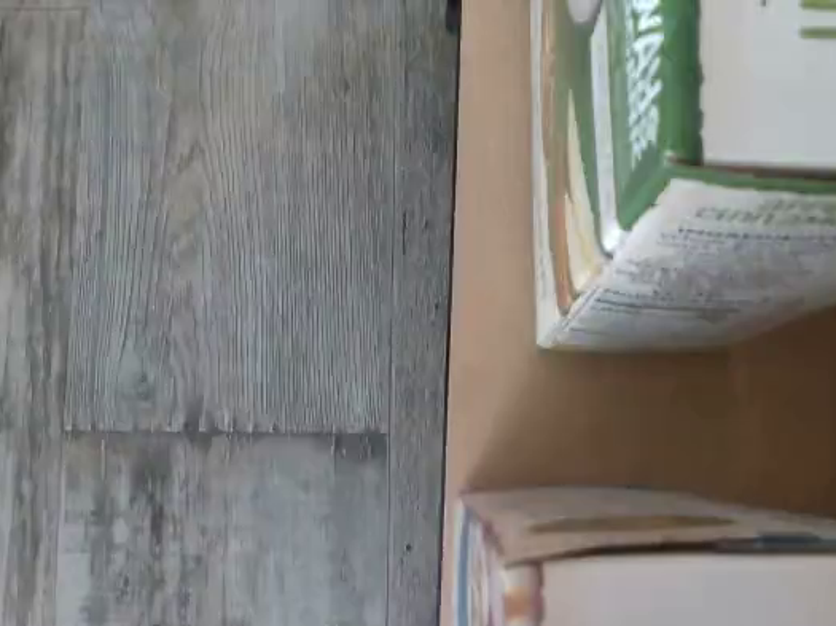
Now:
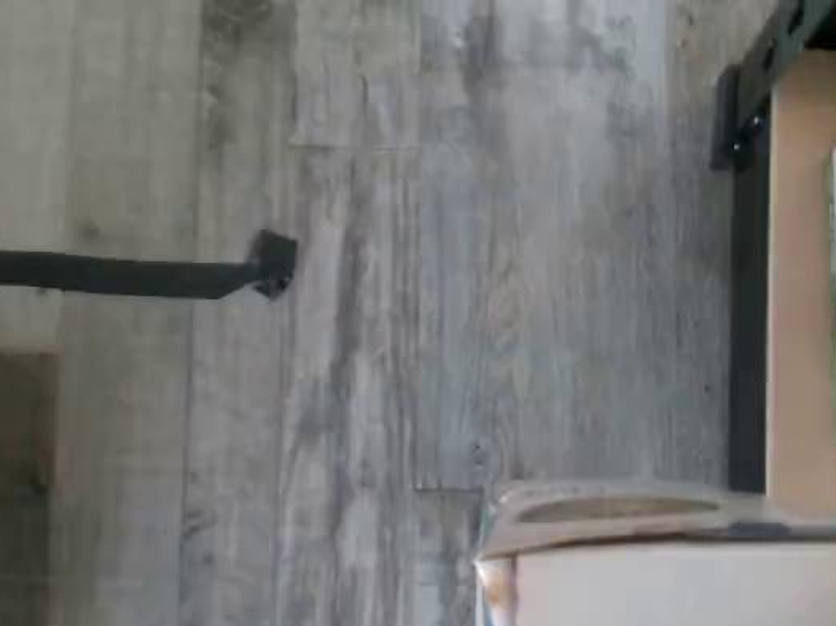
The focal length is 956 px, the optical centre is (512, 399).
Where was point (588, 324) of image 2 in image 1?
[290, 224]
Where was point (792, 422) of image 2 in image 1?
[477, 330]
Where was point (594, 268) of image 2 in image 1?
[300, 154]
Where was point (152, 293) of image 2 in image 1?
out of view
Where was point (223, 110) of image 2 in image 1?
out of view
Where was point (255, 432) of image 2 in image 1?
out of view
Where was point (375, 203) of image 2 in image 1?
[27, 74]
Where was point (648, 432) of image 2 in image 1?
[364, 360]
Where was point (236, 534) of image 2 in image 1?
out of view
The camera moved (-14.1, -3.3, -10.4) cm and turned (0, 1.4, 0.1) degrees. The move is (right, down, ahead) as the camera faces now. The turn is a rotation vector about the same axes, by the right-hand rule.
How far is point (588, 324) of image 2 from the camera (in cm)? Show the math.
Match in image 1: (290, 224)
Lens distortion: small
Corrected for the turn = (290, 224) rotated by (0, -1.4, -0.1) degrees = (265, 223)
Parallax in x = 265 - 588 = -323 px
Pixels from centre = 265 - 512 = -247 px
Depth = (focal length * move right - pixels from centre * move ahead) / parallax = (956 * (-14.1) - (-247) * (-10.4)) / (-323) = (-13479.6 - 2568.8) / (-323) = -16048.4 / (-323) = 49.7 cm
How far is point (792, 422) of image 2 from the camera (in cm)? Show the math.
Match in image 1: (477, 330)
Lens distortion: small
Corrected for the turn = (477, 330) rotated by (0, -1.4, -0.1) degrees = (453, 330)
Parallax in x = 453 - 792 = -339 px
Pixels from centre = 453 - 512 = -59 px
Depth = (focal length * move right - pixels from centre * move ahead) / parallax = (956 * (-14.1) - (-59) * (-10.4)) / (-339) = (-13479.6 - 613.6) / (-339) = -14093.2 / (-339) = 41.6 cm
